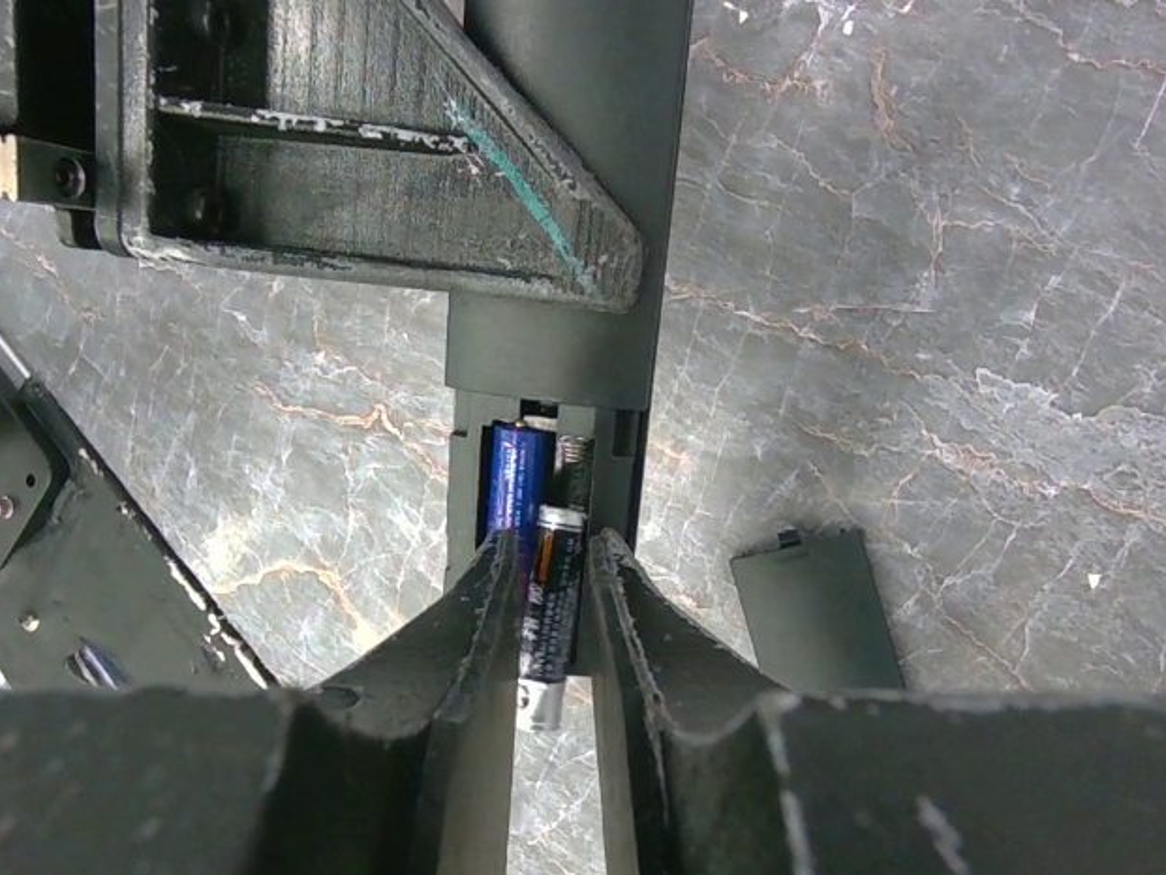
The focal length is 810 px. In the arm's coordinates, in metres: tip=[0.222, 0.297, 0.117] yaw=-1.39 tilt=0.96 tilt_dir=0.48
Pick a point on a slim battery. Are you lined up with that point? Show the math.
Slim battery: at (558, 552)
Going straight down, the gripper lands at: (558, 543)
Gap right in the picture ≈ 0.000 m
Gap up in the picture ≈ -0.002 m
Picture right, in the arm's axes = (cos(yaw), sin(yaw)) = (cos(-1.39), sin(-1.39)) = (0.180, -0.984)
Picture up, in the arm's axes = (-sin(yaw), cos(yaw)) = (0.984, 0.180)
Move = gap right × picture right + gap up × picture up = 0.000 × (0.180, -0.984) + (-0.002) × (0.984, 0.180) = (-0.002, 0.000) m
New position = tip + move = (0.222, 0.297) + (-0.002, 0.000) = (0.220, 0.297) m
Length of the move = √((-0.002)² + 0.000²) = 0.002 m
Lined up (within 0.02 m)? 0.002 < 0.02, so yes
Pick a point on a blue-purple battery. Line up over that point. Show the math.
Blue-purple battery: at (519, 445)
Going straight down, the gripper lands at: (558, 543)
Gap right in the picture ≈ -0.006 m
Gap up in the picture ≈ 0.018 m
Picture right, in the arm's axes = (cos(yaw), sin(yaw)) = (cos(-1.39), sin(-1.39)) = (0.180, -0.984)
Picture up, in the arm's axes = (-sin(yaw), cos(yaw)) = (0.984, 0.180)
Move = gap right × picture right + gap up × picture up = -0.006 × (0.180, -0.984) + 0.018 × (0.984, 0.180) = (0.017, 0.009) m
New position = tip + move = (0.222, 0.297) + (0.017, 0.009) = (0.239, 0.306) m
Length of the move = √(0.017² + 0.009²) = 0.019 m
Lined up to begin with (within 0.02 m)? 0.019 < 0.02, so yes
